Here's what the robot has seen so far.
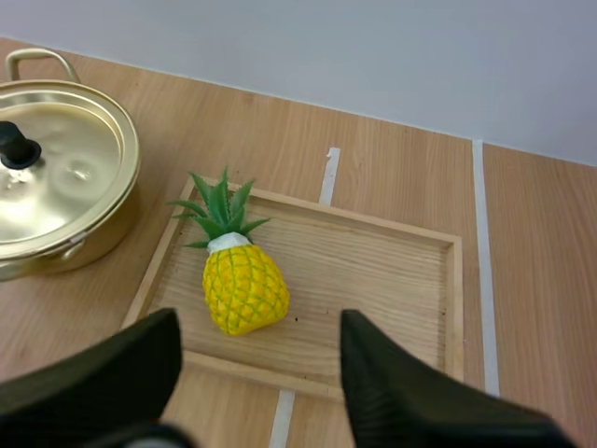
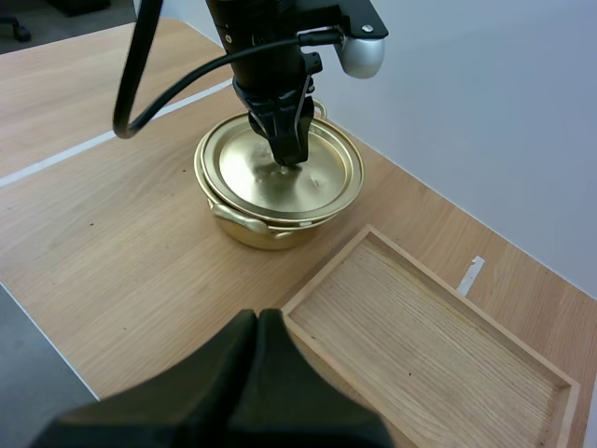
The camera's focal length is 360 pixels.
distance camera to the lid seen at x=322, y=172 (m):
0.387
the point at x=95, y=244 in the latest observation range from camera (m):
0.362
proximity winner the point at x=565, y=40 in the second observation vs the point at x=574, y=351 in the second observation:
point at x=565, y=40 in the second observation
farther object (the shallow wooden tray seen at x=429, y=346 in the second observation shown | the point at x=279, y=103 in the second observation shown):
shallow wooden tray seen at x=429, y=346 in the second observation shown
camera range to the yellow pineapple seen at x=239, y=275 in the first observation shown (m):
0.254
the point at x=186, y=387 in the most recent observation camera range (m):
0.064
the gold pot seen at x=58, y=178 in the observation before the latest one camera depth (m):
0.269
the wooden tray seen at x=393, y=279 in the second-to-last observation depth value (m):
0.326
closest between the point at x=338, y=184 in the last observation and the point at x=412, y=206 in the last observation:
point at x=338, y=184 in the last observation
